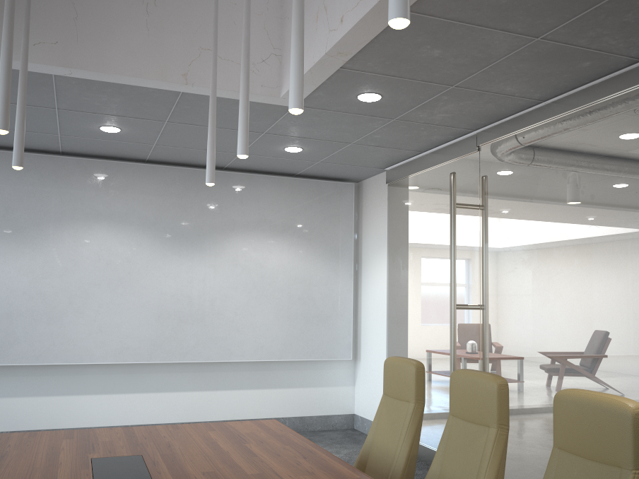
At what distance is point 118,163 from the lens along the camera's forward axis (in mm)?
7738

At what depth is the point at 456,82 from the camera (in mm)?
4971

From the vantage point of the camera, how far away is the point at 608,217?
4.74m

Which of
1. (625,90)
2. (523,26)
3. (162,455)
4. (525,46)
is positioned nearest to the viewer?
(162,455)

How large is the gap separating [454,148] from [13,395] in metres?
5.76

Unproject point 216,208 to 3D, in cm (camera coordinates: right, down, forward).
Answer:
(-134, -41, 814)

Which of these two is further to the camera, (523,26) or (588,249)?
(588,249)

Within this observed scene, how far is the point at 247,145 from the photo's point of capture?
152 inches

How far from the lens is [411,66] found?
15.3ft

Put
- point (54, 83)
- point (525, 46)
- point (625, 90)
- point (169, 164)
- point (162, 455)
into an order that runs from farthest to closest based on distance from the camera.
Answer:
point (169, 164) → point (54, 83) → point (625, 90) → point (525, 46) → point (162, 455)

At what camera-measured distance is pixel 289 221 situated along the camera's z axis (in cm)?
848

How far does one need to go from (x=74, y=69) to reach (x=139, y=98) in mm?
762

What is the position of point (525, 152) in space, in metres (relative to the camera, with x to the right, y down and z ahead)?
(1.86, -0.79, 5.66)

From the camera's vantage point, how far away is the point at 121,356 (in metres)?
7.55

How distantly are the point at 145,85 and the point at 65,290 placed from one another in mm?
3320

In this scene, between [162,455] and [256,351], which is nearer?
[162,455]

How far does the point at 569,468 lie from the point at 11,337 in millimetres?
6450

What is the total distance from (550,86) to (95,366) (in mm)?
5953

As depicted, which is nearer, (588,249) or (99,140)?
(588,249)

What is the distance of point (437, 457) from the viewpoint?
3381 millimetres

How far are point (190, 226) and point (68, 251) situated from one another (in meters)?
1.48

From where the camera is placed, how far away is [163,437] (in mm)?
3872

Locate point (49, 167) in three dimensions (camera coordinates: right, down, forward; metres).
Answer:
(-3.20, -0.86, 7.45)
